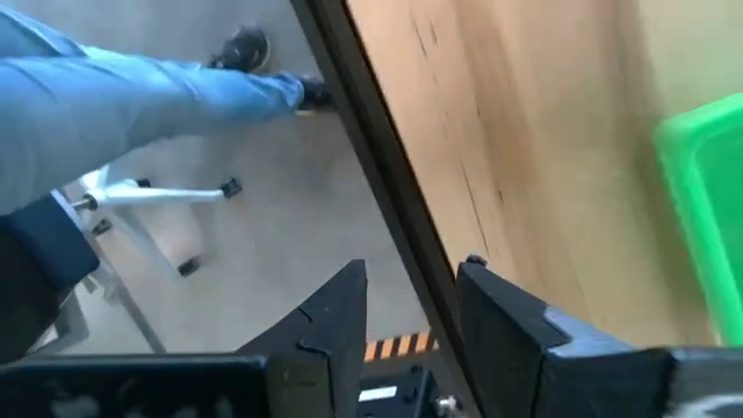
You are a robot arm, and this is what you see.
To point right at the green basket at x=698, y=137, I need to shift one hundred three millimetres right and thirty-three millimetres up.
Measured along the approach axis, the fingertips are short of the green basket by thirty-seven millimetres.
